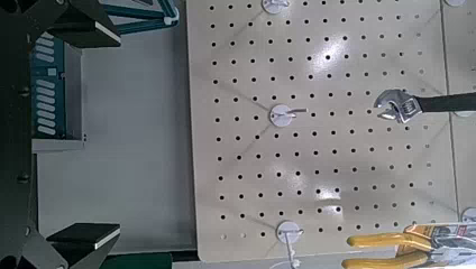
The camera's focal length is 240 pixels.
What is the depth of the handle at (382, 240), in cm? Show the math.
Actual size ≈ 9.4 cm
Edge pixels: (349, 238), (430, 243)
Apparent size = √((430 - 349)² + (243 - 238)²) = 81 px
Distance = focal length · actual size / apparent size = 240 · 9.4 / 81 = 27.9 cm
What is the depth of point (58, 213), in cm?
38.8
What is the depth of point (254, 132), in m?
0.36
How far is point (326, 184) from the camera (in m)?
0.36
